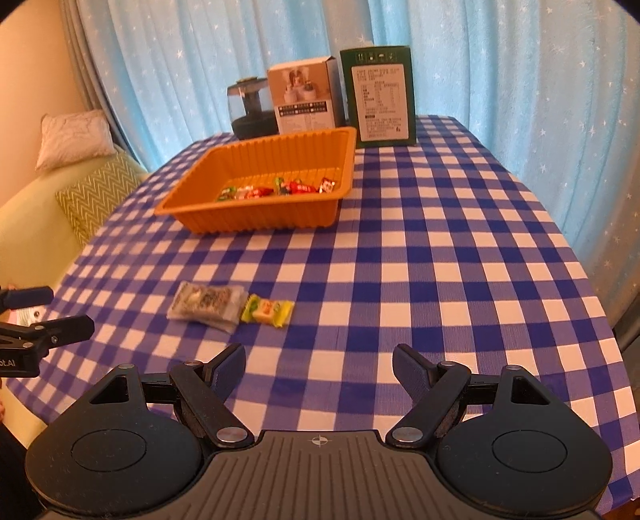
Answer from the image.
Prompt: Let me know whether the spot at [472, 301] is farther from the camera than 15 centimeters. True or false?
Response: true

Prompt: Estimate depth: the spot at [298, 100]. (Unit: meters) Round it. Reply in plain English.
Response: The depth of the spot at [298, 100] is 0.57 meters.

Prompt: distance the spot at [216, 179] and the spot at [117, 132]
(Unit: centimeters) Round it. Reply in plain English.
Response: The spot at [216, 179] and the spot at [117, 132] sit about 128 centimeters from each other.

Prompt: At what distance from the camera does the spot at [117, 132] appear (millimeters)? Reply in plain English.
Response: The spot at [117, 132] is at a depth of 1190 millimeters.

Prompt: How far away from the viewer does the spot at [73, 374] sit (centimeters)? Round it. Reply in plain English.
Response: The spot at [73, 374] lies at roughly 26 centimeters from the camera.

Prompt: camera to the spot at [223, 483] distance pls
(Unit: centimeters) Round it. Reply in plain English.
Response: From the viewpoint of this photo, the spot at [223, 483] is 4 centimeters away.

